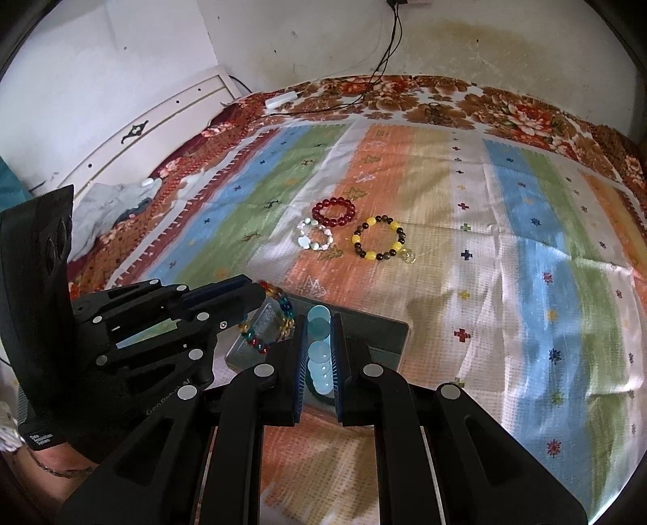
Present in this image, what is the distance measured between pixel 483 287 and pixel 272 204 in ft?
1.238

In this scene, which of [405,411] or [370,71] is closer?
[405,411]

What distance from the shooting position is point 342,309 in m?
0.219

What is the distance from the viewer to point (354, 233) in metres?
0.365

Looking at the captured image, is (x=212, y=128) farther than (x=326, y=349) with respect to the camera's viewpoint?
Yes

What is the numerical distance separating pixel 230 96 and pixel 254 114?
0.360 metres

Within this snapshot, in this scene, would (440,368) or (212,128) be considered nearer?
(440,368)

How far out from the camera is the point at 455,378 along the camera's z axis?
20.1cm

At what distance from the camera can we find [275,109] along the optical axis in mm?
868

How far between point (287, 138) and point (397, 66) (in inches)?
23.13

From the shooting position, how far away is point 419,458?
0.132 feet

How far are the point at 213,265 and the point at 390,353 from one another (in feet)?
1.007

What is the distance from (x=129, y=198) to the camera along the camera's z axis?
0.593 meters

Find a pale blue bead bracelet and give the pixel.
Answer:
[320, 355]

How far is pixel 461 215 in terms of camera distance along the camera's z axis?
343 millimetres

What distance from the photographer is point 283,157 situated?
58.1 cm

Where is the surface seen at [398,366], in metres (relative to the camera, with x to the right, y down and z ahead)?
(0.058, 0.077, 0.170)

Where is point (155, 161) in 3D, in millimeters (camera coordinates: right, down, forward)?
(-671, -414, 767)

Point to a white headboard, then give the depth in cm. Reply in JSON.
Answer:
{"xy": [142, 133], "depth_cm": 70.4}

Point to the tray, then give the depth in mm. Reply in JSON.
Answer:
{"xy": [376, 335], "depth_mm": 196}
